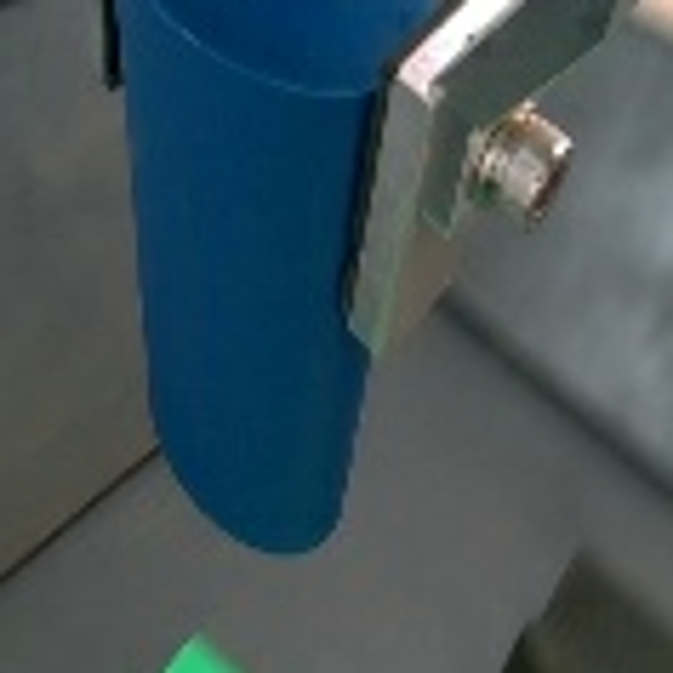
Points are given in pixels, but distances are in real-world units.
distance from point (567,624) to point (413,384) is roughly 0.161 meters
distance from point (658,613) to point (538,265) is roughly 0.197 meters
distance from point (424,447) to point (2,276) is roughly 0.279 meters
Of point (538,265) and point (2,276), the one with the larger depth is point (538,265).
